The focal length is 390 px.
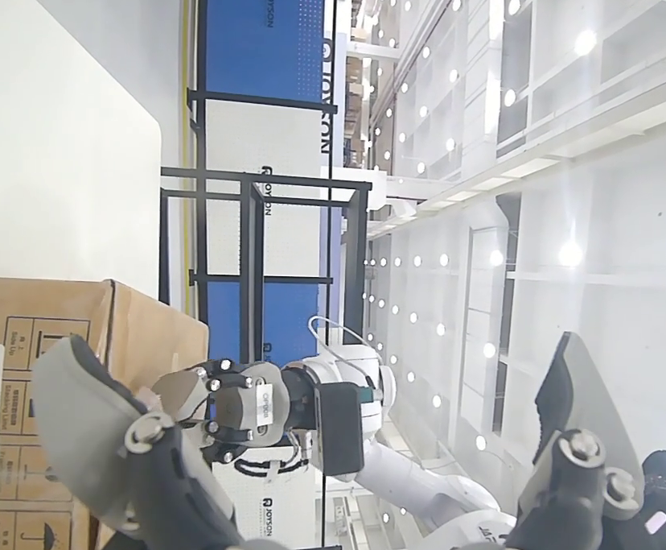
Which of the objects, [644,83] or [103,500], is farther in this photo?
[644,83]

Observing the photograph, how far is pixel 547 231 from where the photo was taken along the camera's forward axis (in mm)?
5066

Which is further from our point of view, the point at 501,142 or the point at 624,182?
the point at 501,142

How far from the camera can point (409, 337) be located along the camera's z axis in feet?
24.596

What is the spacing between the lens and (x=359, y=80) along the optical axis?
6.862 m

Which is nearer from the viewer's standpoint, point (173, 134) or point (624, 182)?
point (173, 134)

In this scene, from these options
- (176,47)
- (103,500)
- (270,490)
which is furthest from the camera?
(270,490)

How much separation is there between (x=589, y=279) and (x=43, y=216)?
5.191 m

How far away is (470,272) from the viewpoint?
248.94 inches

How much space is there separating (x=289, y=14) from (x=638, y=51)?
362.6cm

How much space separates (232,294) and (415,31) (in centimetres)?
550.8

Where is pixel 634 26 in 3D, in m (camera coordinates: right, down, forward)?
(3.140, -2.639, 3.837)

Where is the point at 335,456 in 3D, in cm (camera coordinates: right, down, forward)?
(0.1, 13.3, 27.0)

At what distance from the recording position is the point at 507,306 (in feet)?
18.769

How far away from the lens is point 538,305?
16.510 ft

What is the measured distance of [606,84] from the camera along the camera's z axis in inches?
162.32

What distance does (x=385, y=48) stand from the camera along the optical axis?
664.2 centimetres

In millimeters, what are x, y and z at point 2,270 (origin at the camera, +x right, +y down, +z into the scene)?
(-313, -4, 383)

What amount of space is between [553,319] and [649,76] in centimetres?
287.3

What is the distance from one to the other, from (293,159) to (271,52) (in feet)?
2.559

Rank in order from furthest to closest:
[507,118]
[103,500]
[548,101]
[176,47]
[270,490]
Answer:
[507,118] → [548,101] → [270,490] → [176,47] → [103,500]

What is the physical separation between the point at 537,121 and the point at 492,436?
4523 millimetres

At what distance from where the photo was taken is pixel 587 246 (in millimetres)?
4485
